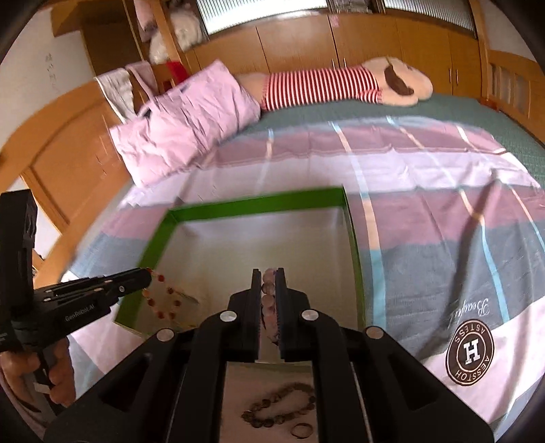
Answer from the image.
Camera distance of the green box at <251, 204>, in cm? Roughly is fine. around 29cm
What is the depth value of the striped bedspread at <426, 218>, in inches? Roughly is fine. around 10in
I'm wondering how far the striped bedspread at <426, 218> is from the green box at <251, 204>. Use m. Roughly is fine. around 0.27m
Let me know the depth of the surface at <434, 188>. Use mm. around 291mm
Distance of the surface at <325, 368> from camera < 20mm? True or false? false
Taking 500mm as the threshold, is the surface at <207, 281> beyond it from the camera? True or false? false
